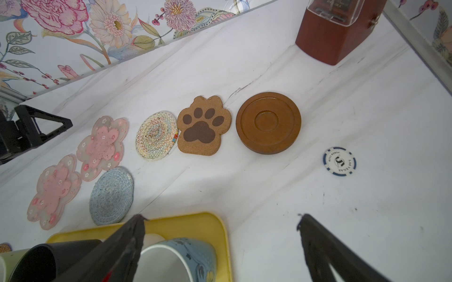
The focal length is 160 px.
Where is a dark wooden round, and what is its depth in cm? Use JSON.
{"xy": [269, 118], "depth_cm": 27.9}
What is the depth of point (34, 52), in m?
0.49
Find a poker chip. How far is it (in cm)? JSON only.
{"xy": [339, 161], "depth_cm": 23.0}
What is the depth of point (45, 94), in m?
0.56
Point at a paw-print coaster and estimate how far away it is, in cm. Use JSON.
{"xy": [204, 119], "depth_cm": 31.9}
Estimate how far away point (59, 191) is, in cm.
37.2
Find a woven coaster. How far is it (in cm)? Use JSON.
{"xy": [112, 194], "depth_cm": 31.9}
